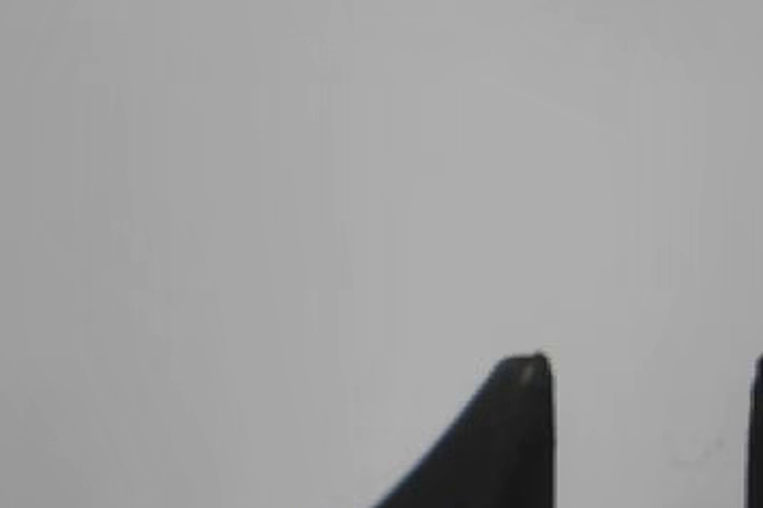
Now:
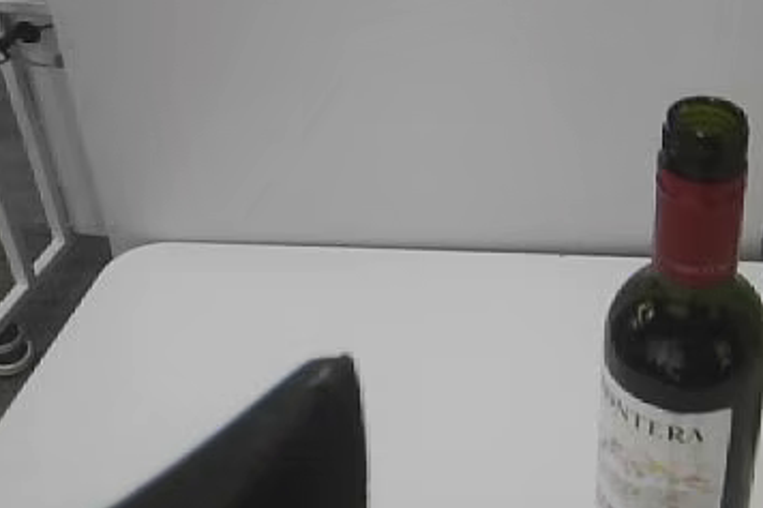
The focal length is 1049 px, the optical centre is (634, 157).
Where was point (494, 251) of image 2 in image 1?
out of view
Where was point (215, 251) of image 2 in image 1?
out of view
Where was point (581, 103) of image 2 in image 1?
out of view
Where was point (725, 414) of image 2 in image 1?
out of view
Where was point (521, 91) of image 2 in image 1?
out of view
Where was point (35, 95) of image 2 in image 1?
out of view
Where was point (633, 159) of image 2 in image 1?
out of view
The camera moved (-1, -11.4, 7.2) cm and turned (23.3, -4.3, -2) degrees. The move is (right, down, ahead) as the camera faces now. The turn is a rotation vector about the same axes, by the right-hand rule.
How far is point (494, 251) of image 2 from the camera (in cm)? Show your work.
In image 1: out of view, so can't triangulate
Depth ≈ 69.4 cm
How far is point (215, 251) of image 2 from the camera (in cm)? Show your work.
In image 1: out of view, so can't triangulate
Depth ≈ 66.1 cm
